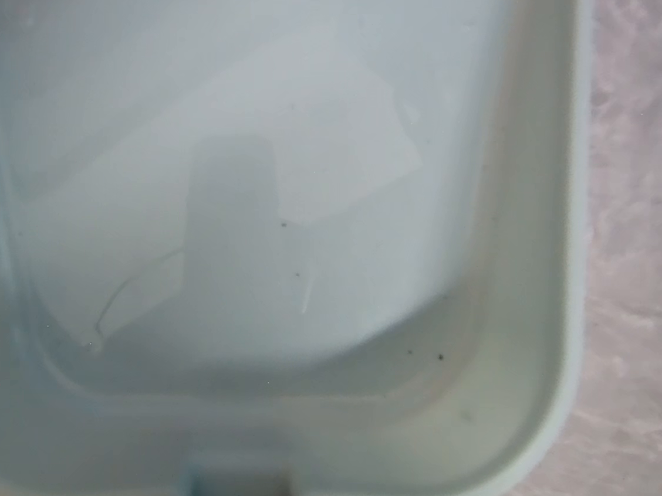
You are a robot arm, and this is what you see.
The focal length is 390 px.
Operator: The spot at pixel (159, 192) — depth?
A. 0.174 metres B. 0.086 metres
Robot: B.
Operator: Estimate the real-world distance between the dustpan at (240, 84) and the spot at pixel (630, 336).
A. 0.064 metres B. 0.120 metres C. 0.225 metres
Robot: B.
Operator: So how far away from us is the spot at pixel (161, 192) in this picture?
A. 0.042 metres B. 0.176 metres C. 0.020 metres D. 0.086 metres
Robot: D.
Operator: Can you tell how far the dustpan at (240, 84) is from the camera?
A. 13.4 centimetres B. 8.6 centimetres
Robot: B.
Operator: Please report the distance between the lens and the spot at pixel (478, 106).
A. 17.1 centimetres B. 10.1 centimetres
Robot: B.
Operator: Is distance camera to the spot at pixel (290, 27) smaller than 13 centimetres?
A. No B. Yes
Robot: B.
